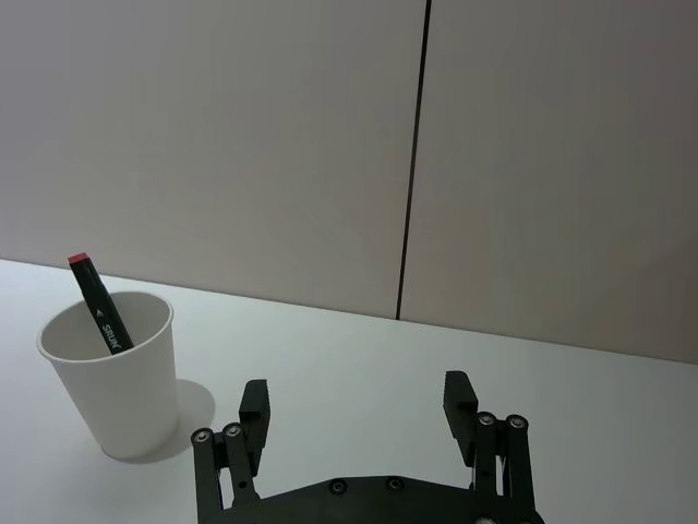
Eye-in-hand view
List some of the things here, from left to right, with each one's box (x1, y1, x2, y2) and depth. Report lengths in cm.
- white paper cup: [37, 291, 178, 458], 30.7 cm
- black marker pen: [69, 253, 133, 355], 32.6 cm

